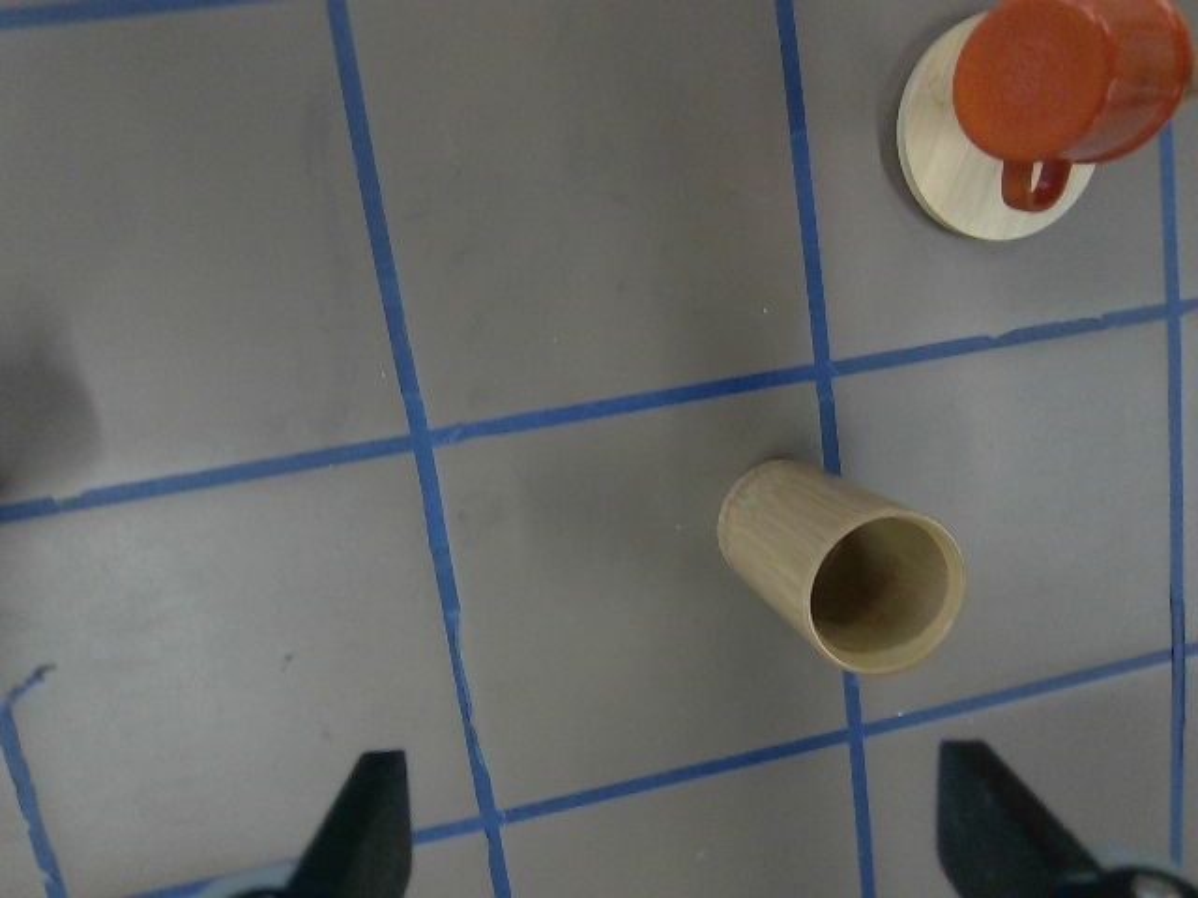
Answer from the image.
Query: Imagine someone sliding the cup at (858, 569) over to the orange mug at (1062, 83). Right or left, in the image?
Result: Right
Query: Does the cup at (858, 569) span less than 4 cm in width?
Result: Nope
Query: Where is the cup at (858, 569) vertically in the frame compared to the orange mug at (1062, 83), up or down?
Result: Down
